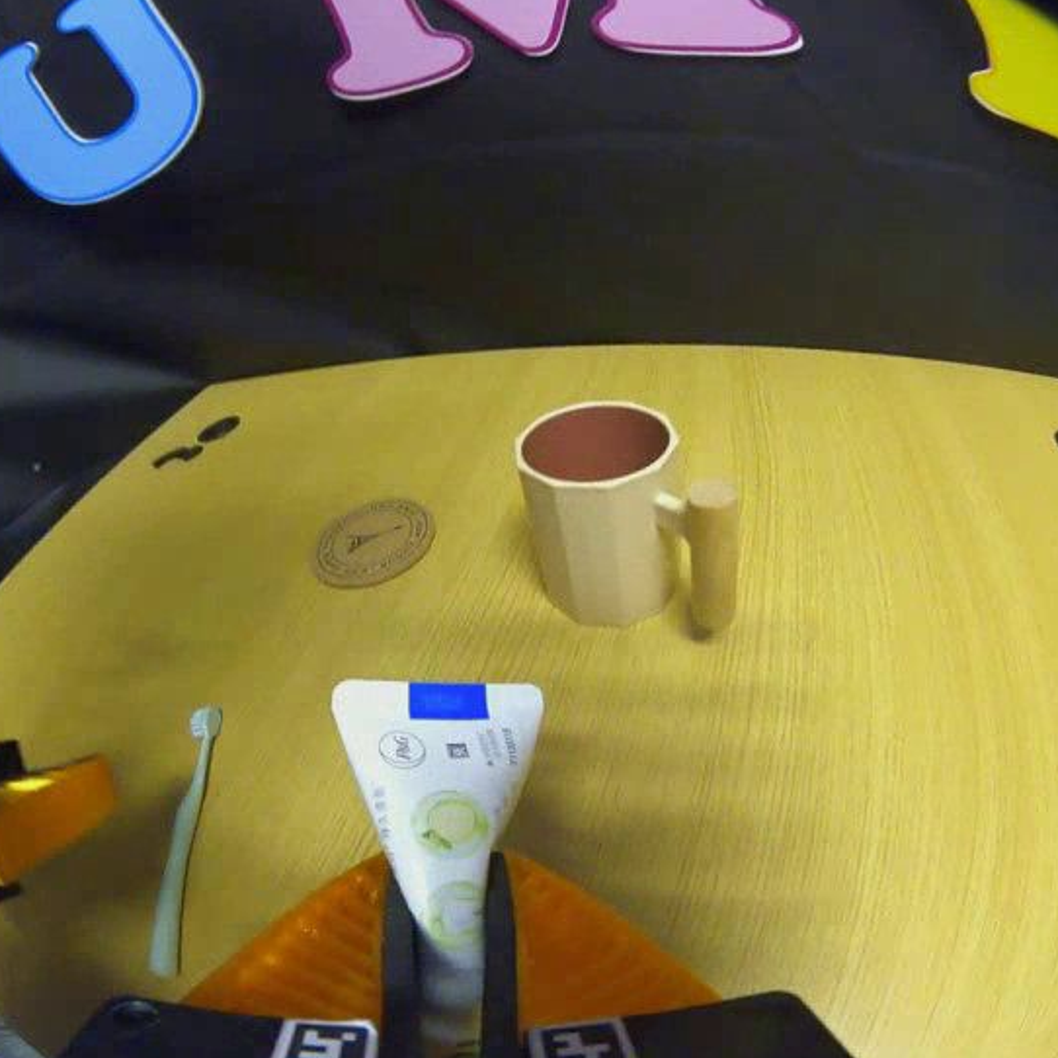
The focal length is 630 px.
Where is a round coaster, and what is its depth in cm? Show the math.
Location: (373, 543)
Endpoints: (313, 566), (434, 520)
Span in pixels = sqrt((434 - 313)**2 + (566 - 520)**2) = 129 px
Physical span ~ 9.2 cm
Depth = focal length * physical span / span in pixels = 630 * 9.2 / 129 = 44.9 cm
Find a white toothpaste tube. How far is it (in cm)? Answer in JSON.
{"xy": [438, 777], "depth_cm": 13.7}
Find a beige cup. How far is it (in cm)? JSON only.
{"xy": [602, 514], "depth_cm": 26.5}
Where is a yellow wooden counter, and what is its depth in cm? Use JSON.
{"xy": [949, 797], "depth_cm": 18.6}
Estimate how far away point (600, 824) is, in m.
0.240
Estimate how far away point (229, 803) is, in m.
0.302
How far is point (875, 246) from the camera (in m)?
0.347
